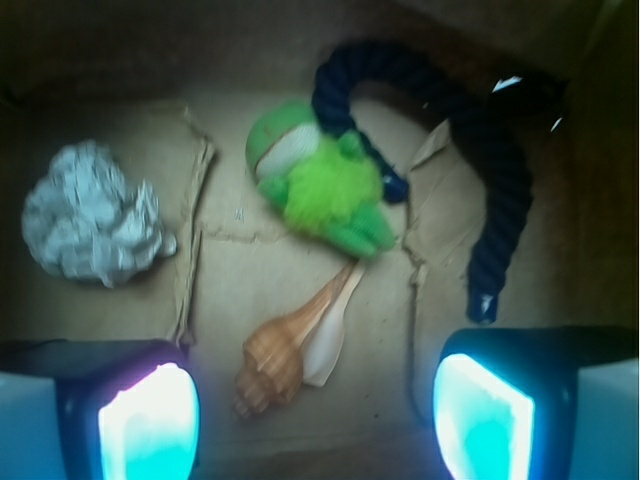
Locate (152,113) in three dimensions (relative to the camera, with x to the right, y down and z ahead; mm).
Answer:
(-75, -65, 160)

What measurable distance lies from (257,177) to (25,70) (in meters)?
0.12

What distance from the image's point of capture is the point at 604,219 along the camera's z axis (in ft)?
0.43

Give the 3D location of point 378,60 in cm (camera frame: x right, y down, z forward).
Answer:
(3.5, -8.7, 15.2)

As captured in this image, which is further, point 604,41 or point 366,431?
point 366,431

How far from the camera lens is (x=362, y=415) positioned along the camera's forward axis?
150 mm

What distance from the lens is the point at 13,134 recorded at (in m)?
0.14

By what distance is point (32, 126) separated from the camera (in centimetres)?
14.9

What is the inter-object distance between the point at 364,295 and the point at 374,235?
0.04 metres

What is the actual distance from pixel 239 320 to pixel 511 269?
0.456 ft

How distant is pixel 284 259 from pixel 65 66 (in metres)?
0.13

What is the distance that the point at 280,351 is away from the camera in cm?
12.6

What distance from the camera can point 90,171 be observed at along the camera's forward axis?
0.11 m

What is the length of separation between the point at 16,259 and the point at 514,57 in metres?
0.23

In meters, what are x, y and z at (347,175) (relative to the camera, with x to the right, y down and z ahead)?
(0.018, -0.029, 0.139)

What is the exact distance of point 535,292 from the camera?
0.16m

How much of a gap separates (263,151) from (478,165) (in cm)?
11.4

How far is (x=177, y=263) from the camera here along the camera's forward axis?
14.7cm

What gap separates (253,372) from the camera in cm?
12.4

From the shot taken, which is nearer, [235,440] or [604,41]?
[604,41]
